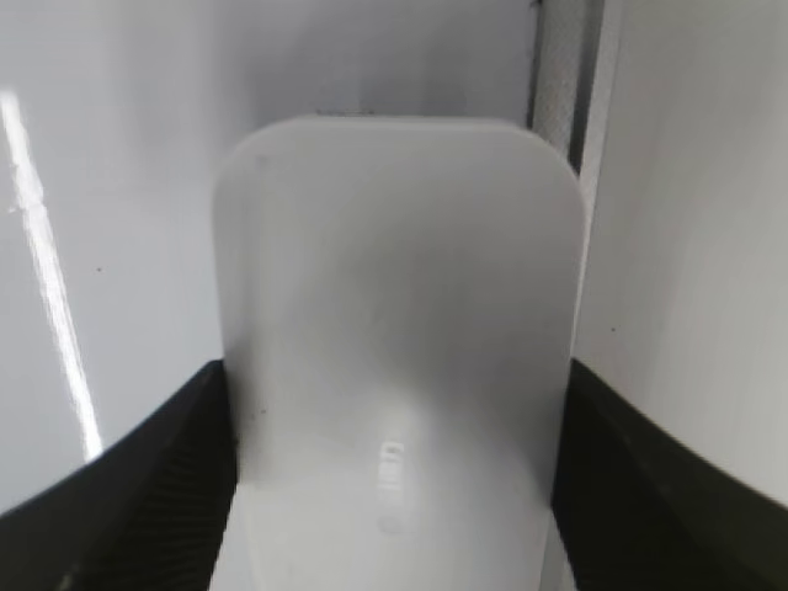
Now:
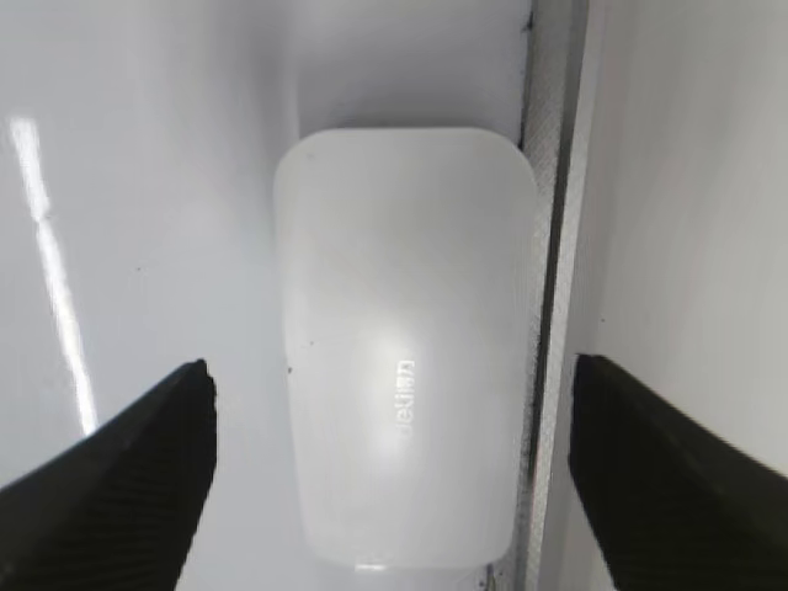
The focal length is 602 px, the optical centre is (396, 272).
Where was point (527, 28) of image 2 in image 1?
[536, 3]
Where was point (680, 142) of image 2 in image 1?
[706, 133]
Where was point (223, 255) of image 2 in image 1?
[193, 255]
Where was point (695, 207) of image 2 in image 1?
[719, 206]
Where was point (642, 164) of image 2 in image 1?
[662, 158]
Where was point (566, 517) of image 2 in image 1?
hidden
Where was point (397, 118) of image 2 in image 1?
[387, 104]
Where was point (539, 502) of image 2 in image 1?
hidden
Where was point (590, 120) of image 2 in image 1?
[606, 107]
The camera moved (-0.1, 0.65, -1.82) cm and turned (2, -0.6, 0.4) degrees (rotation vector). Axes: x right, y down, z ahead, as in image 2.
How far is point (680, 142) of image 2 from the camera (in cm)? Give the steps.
In image 1: (706, 133)
Lens distortion: small
With the camera's turn undone = (706, 133) rotated by (-2, 0.6, -0.4) degrees = (711, 152)
Parallax in x = 711 - 680 = 31 px
Pixels from centre = 711 - 396 = 315 px
Depth = (focal length * move right - pixels from centre * move ahead) / parallax = (602 * (-0.1) - 315 * (-1.82)) / 31 = (-60.2 - (-573.3)) / 31 = 513.1 / 31 = 16.6 cm
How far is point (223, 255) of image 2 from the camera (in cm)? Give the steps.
In image 1: (193, 255)
Lens distortion: small
With the camera's turn undone = (193, 255) rotated by (-2, 0.6, -0.4) degrees = (200, 277)
Parallax in x = 200 - 223 = -23 px
Pixels from centre = 200 - 396 = -196 px
Depth = (focal length * move right - pixels from centre * move ahead) / parallax = (602 * (-0.1) - (-196) * (-1.82)) / (-23) = (-60.2 - 356.72) / (-23) = -416.92 / (-23) = 18.1 cm
